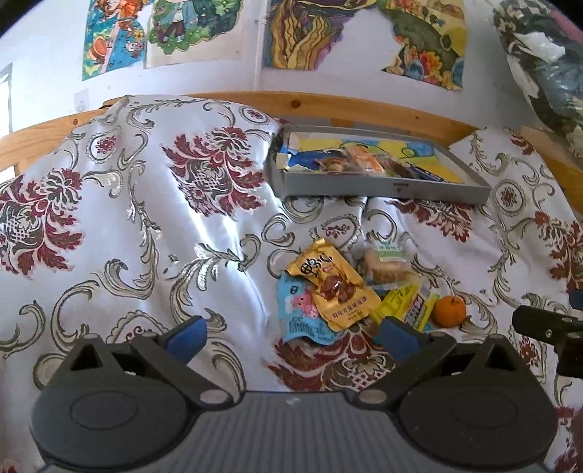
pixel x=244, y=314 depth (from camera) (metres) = 0.24
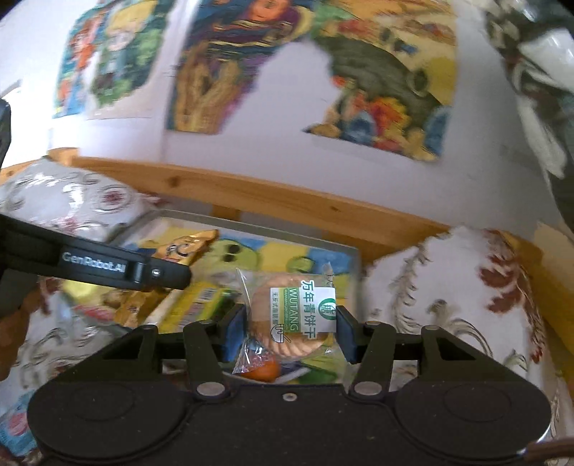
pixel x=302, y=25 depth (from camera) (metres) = 0.36
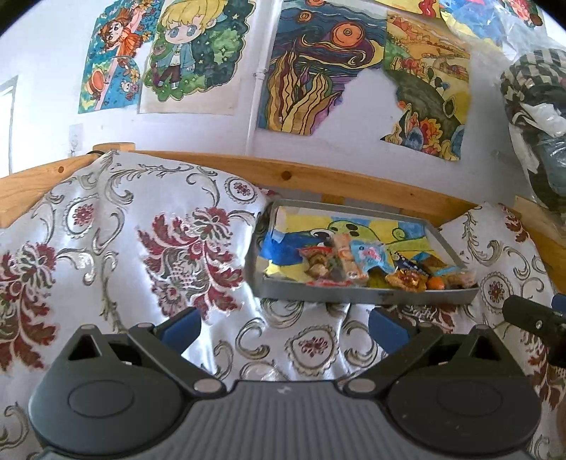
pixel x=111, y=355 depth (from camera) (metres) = 0.06
